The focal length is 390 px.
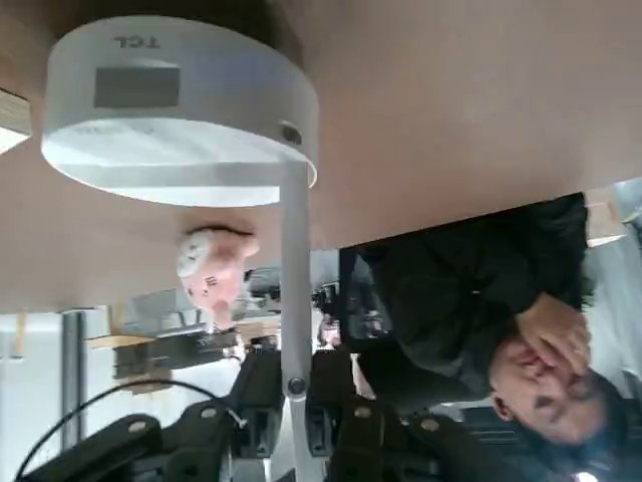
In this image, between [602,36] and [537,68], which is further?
[537,68]

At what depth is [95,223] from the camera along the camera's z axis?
372 millimetres

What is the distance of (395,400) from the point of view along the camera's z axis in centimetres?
100.9

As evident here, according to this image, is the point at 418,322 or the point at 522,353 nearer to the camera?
the point at 522,353

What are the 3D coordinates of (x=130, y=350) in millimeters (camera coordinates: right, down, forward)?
(-1497, 819, 2987)

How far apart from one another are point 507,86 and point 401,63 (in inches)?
3.29

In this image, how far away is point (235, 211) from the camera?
1.304 ft

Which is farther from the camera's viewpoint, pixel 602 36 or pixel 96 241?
pixel 96 241

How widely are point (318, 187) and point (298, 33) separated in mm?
195

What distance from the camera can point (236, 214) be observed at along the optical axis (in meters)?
0.405

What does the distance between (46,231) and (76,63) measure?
0.313m

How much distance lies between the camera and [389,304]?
80.6 cm

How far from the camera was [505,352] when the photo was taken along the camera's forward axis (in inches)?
27.27

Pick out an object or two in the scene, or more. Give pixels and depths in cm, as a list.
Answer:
- person [472,302]: 72.2 cm

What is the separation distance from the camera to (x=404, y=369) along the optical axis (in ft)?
3.323

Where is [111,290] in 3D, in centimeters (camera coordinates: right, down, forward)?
(-39.4, 8.5, 71.6)

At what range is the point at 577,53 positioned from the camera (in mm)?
221

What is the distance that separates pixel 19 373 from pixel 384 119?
4303mm
